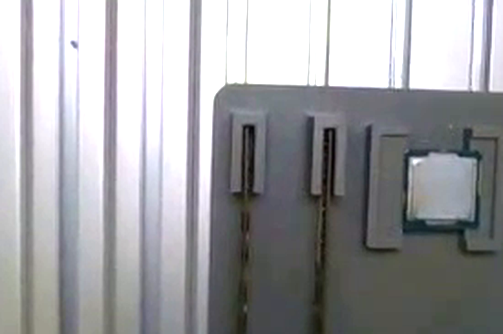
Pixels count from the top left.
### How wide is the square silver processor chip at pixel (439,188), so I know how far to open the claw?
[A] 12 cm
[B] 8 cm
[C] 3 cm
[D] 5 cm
[C] 3 cm

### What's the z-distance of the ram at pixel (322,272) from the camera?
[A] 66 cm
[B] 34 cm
[B] 34 cm

